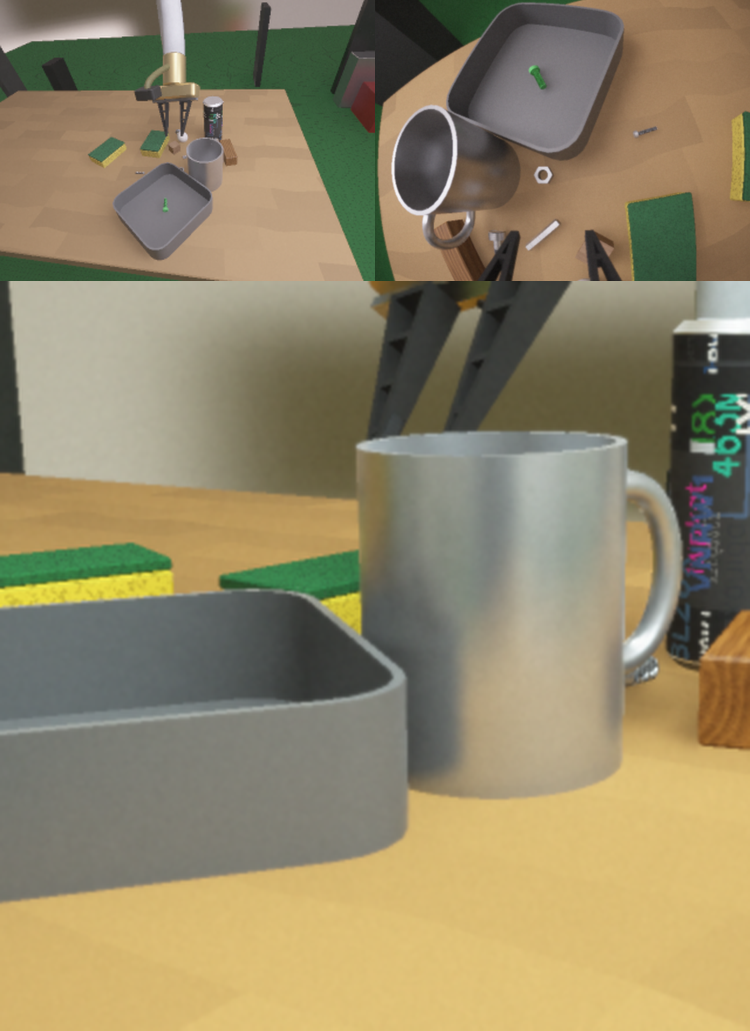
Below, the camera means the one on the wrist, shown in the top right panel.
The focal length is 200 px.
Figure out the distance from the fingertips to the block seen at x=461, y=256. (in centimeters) 13.5
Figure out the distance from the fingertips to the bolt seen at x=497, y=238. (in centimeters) 10.1
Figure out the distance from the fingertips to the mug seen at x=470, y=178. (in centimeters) 6.7
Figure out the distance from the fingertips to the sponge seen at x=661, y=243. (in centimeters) 9.5
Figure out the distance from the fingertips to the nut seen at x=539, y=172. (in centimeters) 9.4
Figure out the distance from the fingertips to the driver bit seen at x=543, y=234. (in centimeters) 8.0
